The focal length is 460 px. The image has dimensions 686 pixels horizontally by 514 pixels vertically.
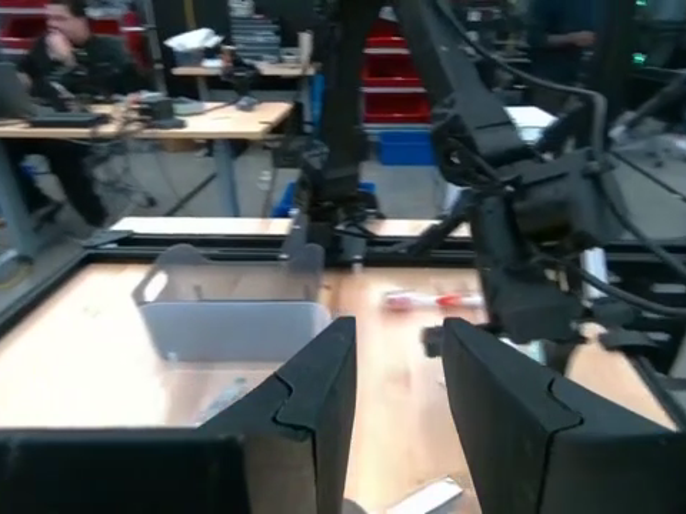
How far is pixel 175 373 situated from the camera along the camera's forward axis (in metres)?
0.496

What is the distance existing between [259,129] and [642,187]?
316.9cm

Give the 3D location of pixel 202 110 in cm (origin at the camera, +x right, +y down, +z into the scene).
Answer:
(-69.6, -72.6, 232.0)

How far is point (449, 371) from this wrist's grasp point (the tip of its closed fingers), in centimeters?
1.5

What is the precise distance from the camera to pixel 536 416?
0.060 metres

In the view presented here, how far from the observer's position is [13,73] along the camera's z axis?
6.887 ft

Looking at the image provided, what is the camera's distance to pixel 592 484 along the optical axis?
4.8cm

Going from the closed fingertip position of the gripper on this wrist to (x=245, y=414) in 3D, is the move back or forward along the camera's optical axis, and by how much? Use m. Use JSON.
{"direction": "back", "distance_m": 0.046}

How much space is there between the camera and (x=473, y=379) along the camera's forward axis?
8.2 centimetres

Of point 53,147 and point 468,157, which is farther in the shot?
point 53,147

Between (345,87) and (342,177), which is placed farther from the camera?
(342,177)

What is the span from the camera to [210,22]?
15.016 ft

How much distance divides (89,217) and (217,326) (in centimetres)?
281.6

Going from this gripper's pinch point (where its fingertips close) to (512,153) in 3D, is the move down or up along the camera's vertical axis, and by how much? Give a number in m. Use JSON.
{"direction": "up", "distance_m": 0.112}

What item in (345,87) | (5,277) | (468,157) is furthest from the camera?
(5,277)

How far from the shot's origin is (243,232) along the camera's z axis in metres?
0.818

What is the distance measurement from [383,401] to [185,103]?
217.8 cm

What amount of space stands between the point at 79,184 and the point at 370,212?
8.210 ft

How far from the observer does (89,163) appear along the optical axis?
8.906 ft

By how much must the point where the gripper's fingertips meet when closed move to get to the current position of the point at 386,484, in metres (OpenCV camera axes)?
(0.021, 0.164, 0.261)

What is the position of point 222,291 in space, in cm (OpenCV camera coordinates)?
(-16.5, 4.8, 64.0)

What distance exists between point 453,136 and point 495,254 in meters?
0.111

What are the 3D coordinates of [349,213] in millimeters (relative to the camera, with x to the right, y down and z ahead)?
(10, -67, 713)

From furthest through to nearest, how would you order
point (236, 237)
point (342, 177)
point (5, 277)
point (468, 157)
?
point (5, 277) > point (236, 237) > point (342, 177) > point (468, 157)

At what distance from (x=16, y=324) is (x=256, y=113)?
190.1cm

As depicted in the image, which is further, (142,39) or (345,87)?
(142,39)

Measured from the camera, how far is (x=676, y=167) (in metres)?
3.861
